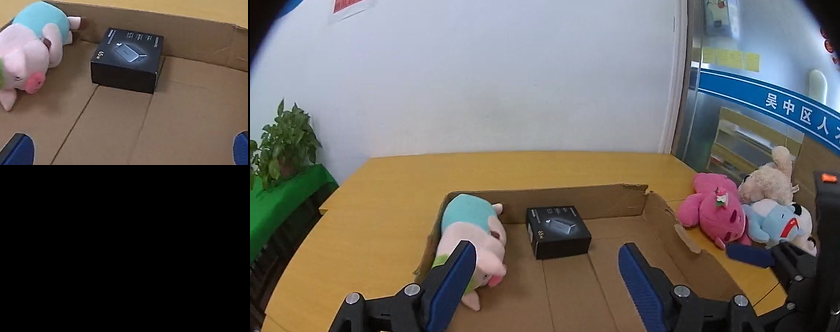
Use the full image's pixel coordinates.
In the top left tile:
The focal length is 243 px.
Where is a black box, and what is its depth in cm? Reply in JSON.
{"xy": [128, 60], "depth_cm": 34.1}
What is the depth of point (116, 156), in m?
0.269
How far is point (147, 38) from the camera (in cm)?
38.5
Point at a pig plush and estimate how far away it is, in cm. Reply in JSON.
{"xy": [22, 52], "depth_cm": 28.0}
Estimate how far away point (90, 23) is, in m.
0.411
